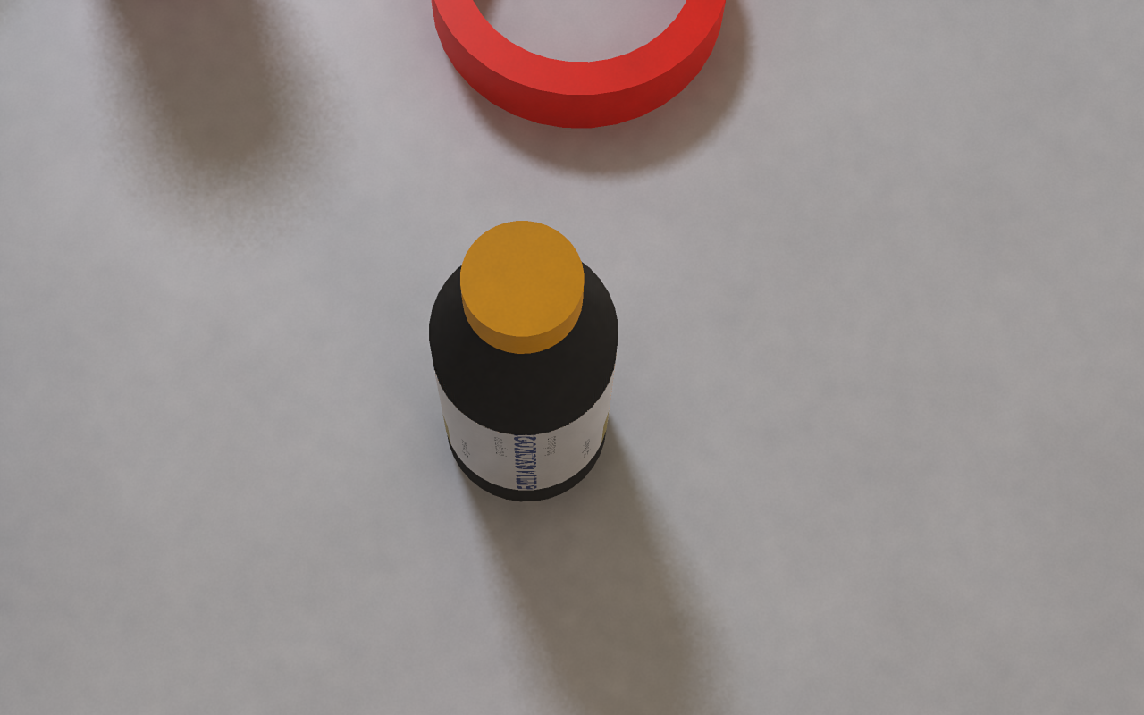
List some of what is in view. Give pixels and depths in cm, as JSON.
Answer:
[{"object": "bottle", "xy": [524, 362], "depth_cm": 42.5}]

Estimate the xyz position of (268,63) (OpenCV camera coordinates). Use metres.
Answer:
(-0.101, -0.098, 0.570)

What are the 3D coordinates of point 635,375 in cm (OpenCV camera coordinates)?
(2.0, 0.6, 53.8)

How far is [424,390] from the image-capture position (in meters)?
0.535

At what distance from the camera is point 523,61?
54.5 centimetres

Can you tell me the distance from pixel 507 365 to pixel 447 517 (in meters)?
0.110

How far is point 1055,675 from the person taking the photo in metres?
0.510

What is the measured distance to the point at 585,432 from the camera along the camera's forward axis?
474 millimetres

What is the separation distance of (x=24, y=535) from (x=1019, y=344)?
1.035 ft

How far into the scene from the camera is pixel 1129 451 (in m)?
0.532

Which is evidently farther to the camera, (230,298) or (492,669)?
(230,298)

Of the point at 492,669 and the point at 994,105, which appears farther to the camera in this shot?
the point at 994,105

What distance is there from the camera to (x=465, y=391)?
0.439 meters

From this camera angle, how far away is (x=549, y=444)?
1.525 feet

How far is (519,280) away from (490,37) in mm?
160

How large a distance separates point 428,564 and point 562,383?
4.28 inches

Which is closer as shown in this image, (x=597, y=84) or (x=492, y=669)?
(x=492, y=669)

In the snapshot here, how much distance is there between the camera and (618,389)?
0.536 meters
